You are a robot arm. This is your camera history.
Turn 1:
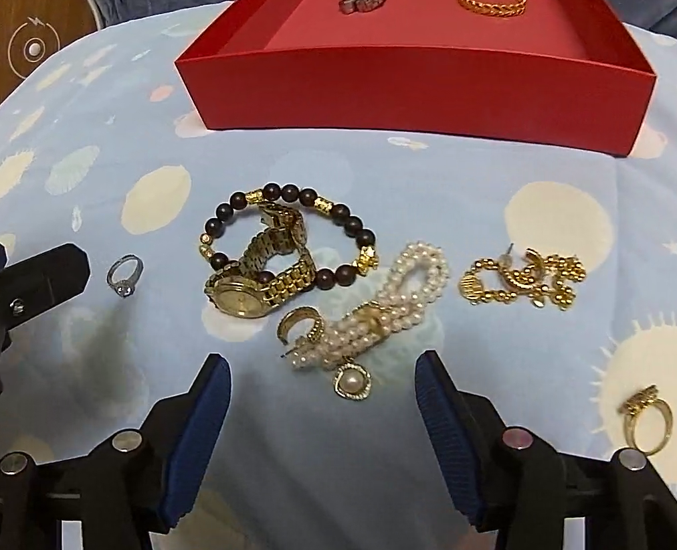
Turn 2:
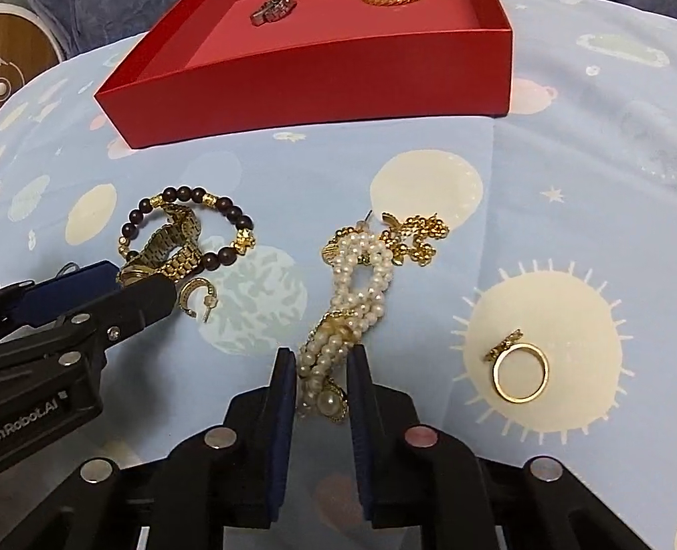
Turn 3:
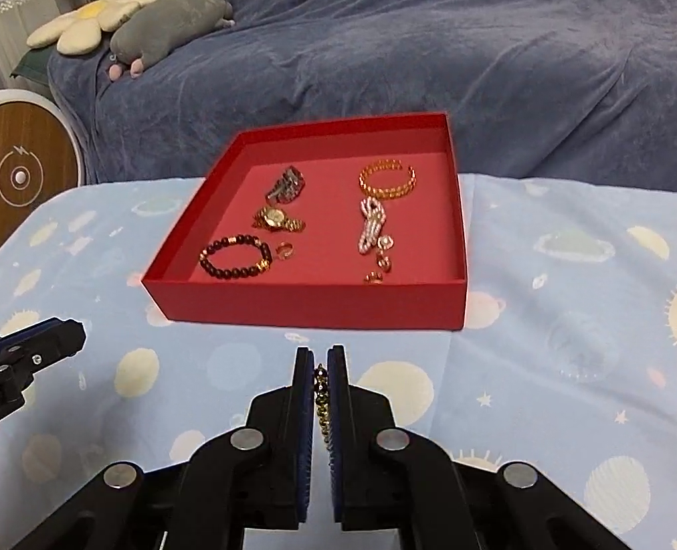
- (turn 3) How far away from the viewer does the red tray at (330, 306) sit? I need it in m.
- Close to 0.273 meters.
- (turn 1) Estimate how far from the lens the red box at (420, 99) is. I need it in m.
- 0.175 meters from the camera.
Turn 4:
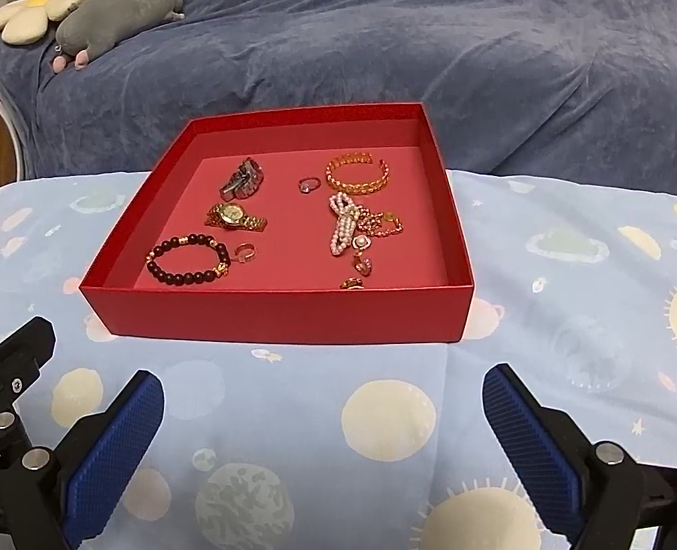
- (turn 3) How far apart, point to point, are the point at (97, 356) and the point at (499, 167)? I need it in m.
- Roughly 0.755 meters in a straight line.
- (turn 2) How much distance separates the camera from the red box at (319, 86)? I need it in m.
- About 0.189 meters from the camera.
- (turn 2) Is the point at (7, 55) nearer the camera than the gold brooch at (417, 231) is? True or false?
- False.
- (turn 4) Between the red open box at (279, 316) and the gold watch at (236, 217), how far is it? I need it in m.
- Just about 0.130 meters.
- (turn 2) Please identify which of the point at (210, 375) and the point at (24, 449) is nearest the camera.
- The point at (24, 449), by the look of it.
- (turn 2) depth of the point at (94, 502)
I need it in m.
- 0.056 meters or so.
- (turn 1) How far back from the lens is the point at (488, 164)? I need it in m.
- Roughly 0.176 meters.
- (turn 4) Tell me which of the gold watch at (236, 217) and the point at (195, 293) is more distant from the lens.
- It would be the gold watch at (236, 217).
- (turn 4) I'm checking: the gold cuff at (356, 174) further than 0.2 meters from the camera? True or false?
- True.
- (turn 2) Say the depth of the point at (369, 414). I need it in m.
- Somewhere near 0.090 meters.
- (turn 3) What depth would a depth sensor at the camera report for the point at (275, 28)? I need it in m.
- Estimated at 0.989 meters.
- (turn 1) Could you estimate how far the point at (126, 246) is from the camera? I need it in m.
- Around 0.188 meters.
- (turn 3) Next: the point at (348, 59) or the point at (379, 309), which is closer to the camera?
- The nearer one is the point at (379, 309).
